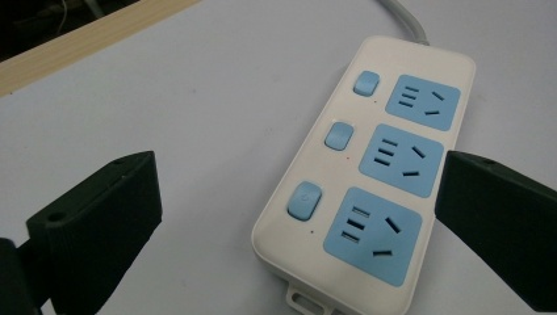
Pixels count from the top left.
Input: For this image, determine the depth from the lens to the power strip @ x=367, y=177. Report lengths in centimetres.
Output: 13.8 centimetres
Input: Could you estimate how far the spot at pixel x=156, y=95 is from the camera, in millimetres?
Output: 223 millimetres
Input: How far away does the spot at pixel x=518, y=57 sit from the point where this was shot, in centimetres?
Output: 20.9 centimetres
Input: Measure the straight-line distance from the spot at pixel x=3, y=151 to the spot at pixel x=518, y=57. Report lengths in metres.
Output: 0.382 metres
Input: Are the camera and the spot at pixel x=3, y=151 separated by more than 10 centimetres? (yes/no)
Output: yes
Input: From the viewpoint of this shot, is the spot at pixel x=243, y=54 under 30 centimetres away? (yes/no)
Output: yes
